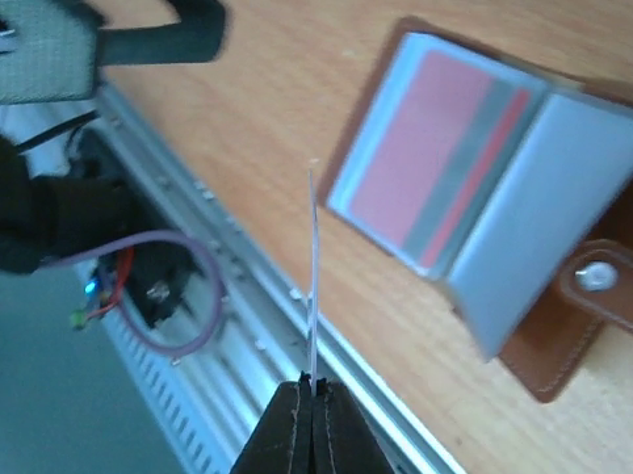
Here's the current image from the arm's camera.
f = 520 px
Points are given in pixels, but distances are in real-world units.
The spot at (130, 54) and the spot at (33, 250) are 230 mm apart.
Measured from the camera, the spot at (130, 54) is 154 mm away.
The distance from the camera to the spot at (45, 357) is 521 mm.
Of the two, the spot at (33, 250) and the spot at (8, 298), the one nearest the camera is the spot at (33, 250).
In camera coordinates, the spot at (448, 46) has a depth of 226 mm.
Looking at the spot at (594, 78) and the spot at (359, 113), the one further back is the spot at (359, 113).
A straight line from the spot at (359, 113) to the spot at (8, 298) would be 518 mm long.
